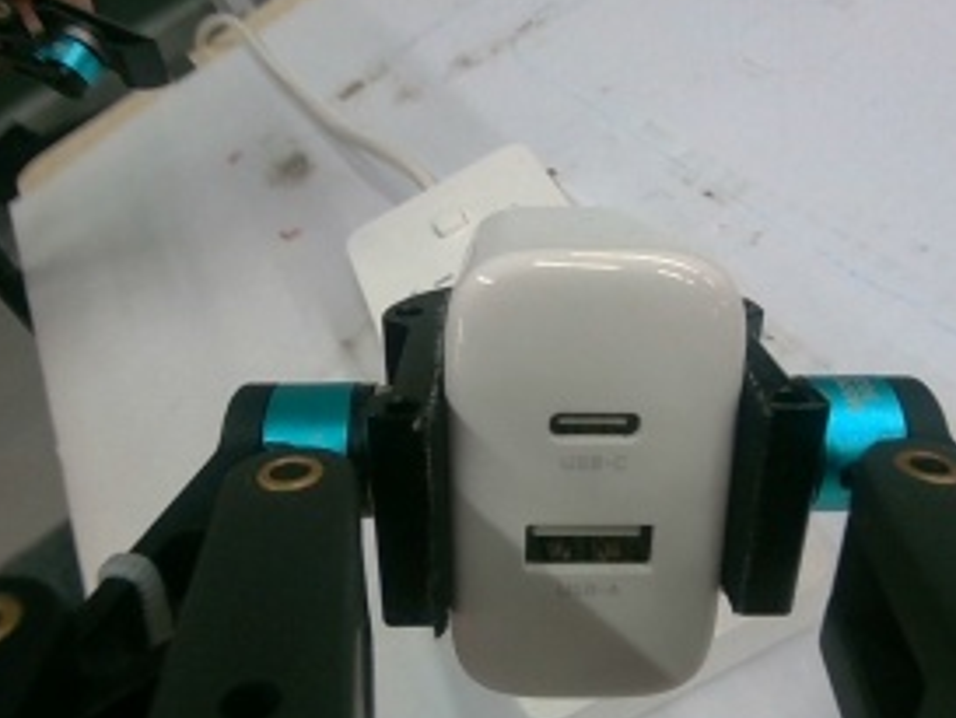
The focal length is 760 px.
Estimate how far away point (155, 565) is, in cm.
7.5
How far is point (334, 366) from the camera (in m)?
0.32
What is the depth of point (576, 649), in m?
0.10
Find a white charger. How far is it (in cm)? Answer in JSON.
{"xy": [593, 341], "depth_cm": 8.6}
